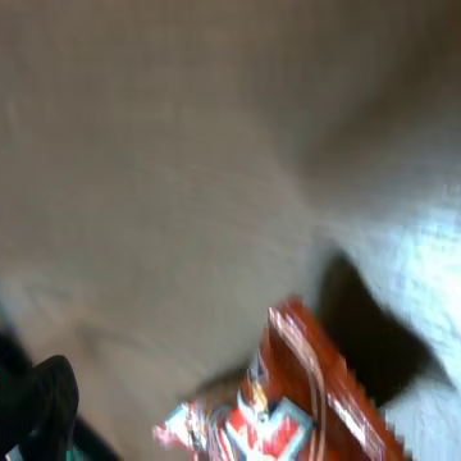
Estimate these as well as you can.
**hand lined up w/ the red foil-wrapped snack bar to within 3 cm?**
Yes

